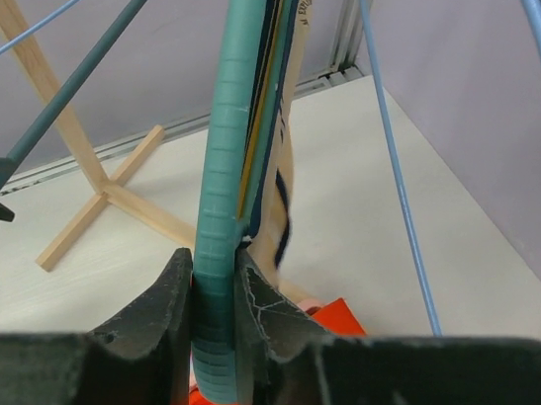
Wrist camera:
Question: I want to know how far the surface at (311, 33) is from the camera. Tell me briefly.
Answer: Approximately 717 millimeters.

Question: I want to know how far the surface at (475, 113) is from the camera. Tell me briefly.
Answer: Approximately 589 millimeters.

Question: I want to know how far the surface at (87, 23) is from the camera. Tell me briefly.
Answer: Approximately 524 millimeters.

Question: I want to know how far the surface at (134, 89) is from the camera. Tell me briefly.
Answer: Approximately 643 millimeters.

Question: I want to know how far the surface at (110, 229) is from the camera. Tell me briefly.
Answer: Approximately 580 millimeters.

